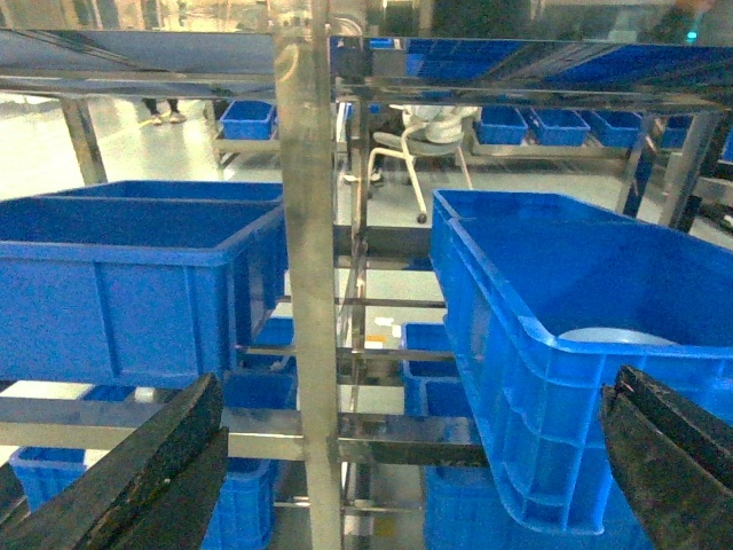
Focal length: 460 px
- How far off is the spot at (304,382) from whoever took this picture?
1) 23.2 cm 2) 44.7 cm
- 2
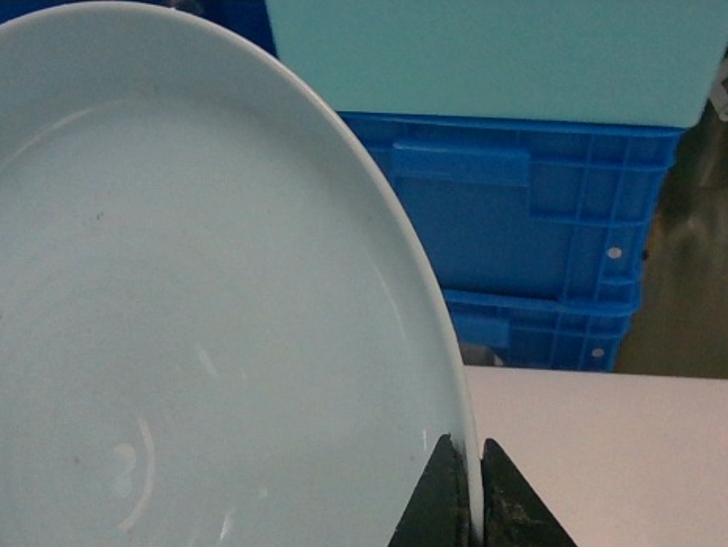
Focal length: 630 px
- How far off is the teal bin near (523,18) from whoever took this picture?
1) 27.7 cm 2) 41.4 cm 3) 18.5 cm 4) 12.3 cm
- 2
